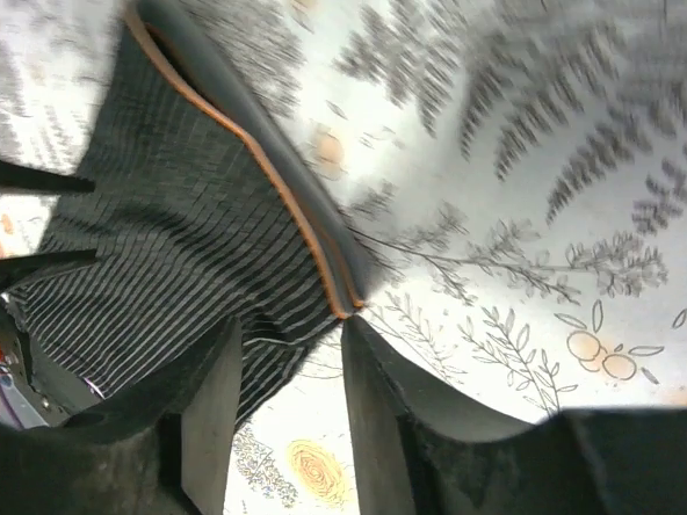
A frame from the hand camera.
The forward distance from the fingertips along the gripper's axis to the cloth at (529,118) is 37 mm.
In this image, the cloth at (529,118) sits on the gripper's right.
